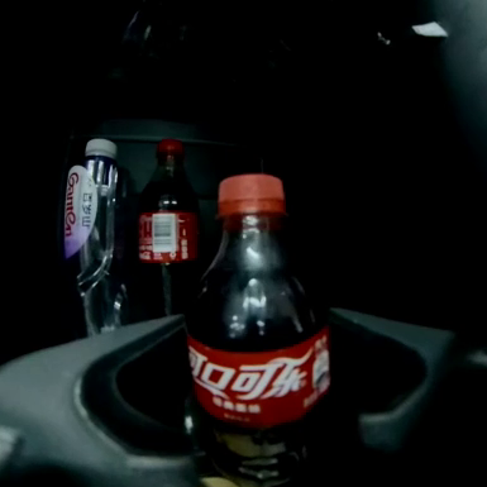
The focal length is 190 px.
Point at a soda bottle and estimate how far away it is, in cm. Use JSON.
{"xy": [168, 203], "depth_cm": 19.9}
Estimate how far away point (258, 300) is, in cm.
9.6
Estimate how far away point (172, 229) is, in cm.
19.1
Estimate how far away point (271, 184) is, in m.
0.113
